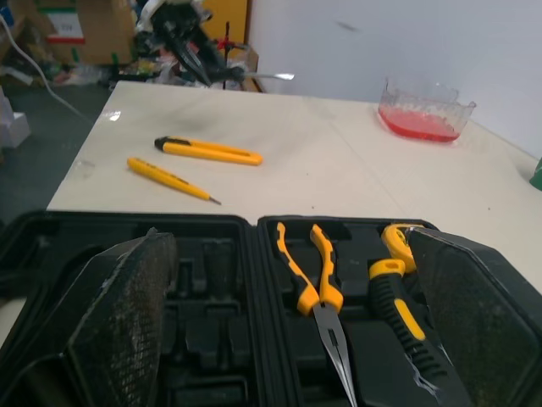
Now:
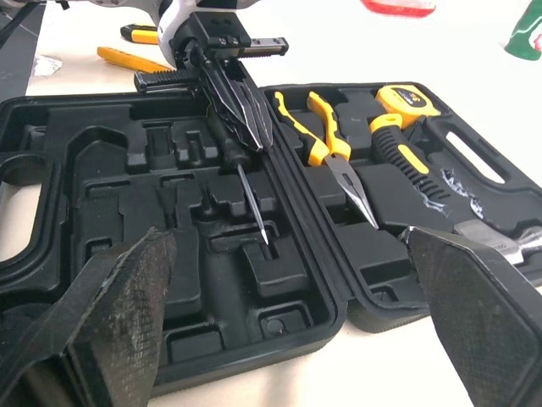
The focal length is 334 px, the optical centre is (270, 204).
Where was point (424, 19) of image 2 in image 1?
[448, 147]
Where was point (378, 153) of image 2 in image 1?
[374, 304]
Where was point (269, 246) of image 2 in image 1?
out of view
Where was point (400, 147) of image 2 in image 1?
[396, 301]
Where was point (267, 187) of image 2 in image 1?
[244, 337]
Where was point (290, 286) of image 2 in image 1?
out of view
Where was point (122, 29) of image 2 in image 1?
[156, 140]
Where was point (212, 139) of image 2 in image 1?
[204, 271]
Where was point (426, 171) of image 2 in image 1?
[422, 337]
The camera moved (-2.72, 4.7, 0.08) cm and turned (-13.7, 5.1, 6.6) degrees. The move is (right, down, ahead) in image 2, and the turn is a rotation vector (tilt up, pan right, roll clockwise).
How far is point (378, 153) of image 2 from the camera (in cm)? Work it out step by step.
Match in image 1: (374, 304)
Lens distortion: small
Corrected for the turn = (374, 304) rotated by (13.7, -5.1, -6.6) degrees = (345, 210)
Disparity in y = 210 - 153 = 57 px
Pixels from centre = 210 - 204 = 6 px
Depth = (focal length * move down - pixels from centre * move ahead) / disparity = (334 * 4.7 - 6 * 0.08) / 57 = (1569.8 - 0.48) / 57 = 1569.32 / 57 = 27.5 cm
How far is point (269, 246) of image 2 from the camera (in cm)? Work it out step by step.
Match in image 1: out of view, so can't triangulate
Estimated depth: about 19.5 cm
